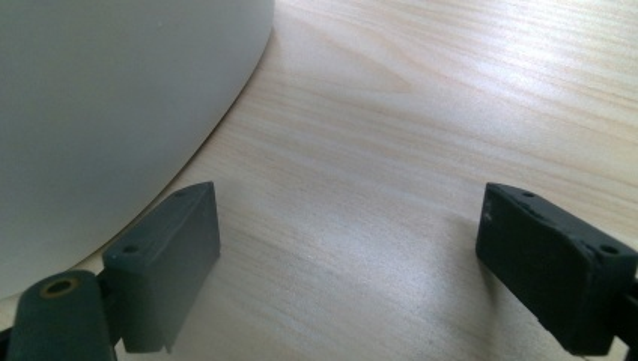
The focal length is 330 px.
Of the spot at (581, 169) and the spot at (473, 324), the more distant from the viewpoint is the spot at (581, 169).
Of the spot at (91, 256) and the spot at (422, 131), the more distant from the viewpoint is the spot at (422, 131).
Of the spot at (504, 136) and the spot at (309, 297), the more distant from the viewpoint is the spot at (504, 136).
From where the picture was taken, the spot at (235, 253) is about 10.6 cm away.
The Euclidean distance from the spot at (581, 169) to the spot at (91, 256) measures 16.6 cm.
